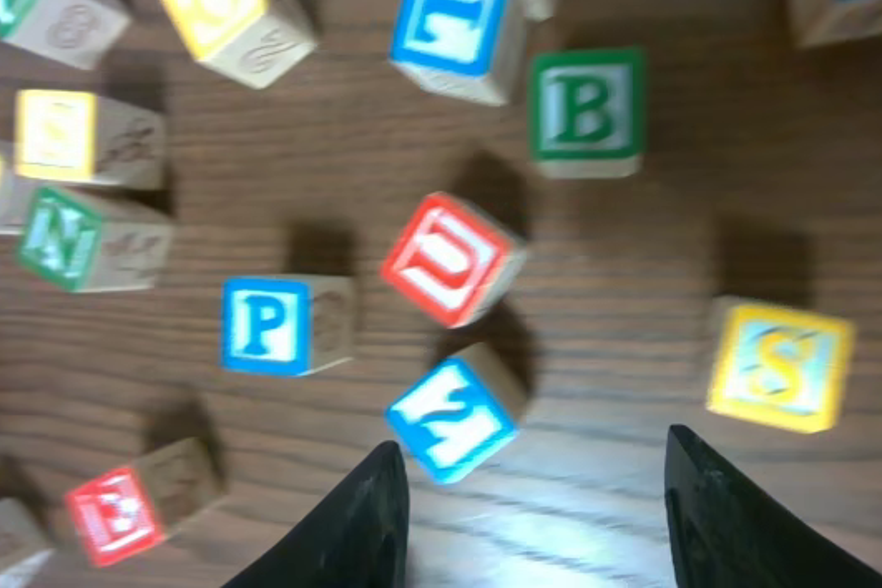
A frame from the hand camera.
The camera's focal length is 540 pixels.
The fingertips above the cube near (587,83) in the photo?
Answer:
No.
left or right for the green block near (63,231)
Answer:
Easy: left.
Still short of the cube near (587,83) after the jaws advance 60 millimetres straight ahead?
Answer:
yes
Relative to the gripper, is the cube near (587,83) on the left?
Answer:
no
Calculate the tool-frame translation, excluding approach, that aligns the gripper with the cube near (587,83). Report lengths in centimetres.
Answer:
The gripper should go 1.7 centimetres to the right and 6.1 centimetres up.
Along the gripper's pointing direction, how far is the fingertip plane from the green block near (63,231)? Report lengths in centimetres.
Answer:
The green block near (63,231) is 10.1 centimetres ahead.
